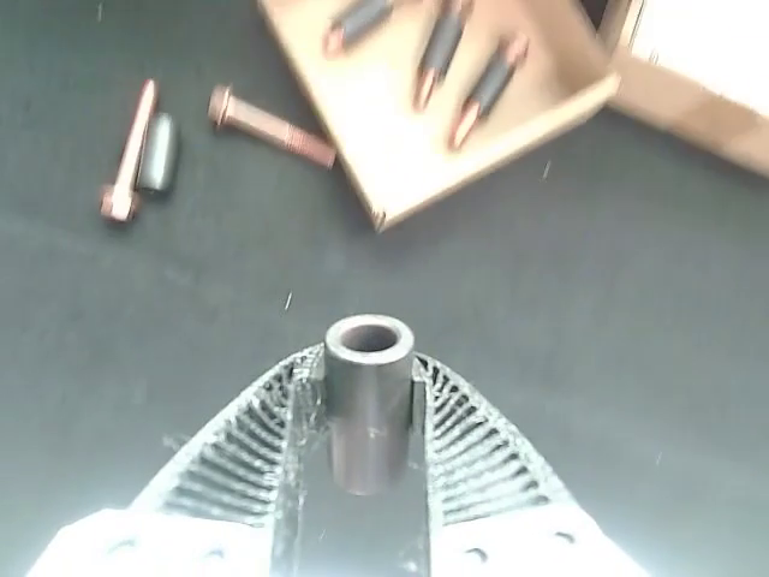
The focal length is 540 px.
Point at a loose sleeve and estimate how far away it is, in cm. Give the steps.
Pixel: (158, 152)
Endpoints: (153, 191), (168, 115)
Apparent size = √((168 − 153)² + (191 − 115)²) = 77 px
Real size ≈ 4.3 cm
Depth = focal length × real size ÷ apparent size = 540 × 4.3 ÷ 77 = 30.2 cm
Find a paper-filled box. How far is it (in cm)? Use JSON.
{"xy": [709, 61], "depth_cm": 32.0}
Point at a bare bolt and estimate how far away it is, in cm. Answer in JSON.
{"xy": [270, 126], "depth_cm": 31.5}
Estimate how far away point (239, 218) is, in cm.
31.5
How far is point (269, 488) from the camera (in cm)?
8.8
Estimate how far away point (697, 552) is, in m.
0.33
